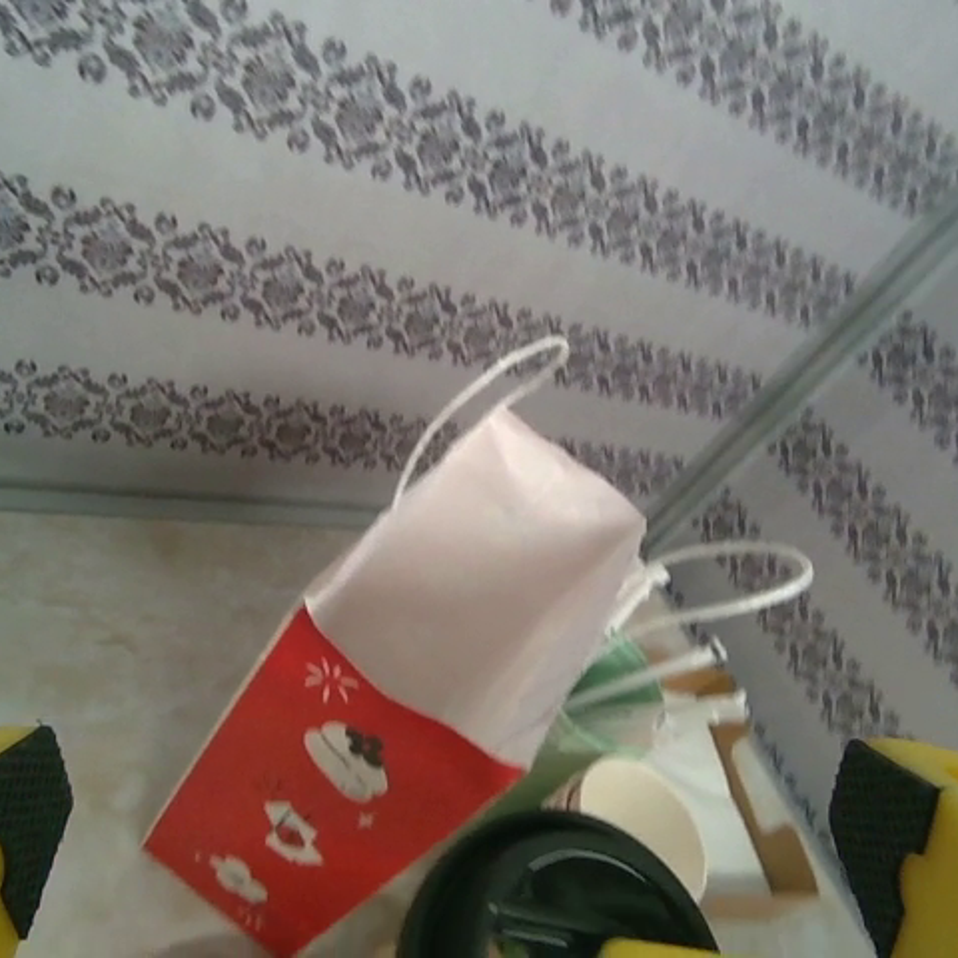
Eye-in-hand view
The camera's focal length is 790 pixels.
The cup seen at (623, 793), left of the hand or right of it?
The cup seen at (623, 793) lies to the gripper's right.
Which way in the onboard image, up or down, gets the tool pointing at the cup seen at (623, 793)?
In image space, the end effector points at the cup seen at (623, 793) after moving down.
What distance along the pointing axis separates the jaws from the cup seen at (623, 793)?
For the fingertips to be even with the cup seen at (623, 793), the arm must advance 10.6 in.
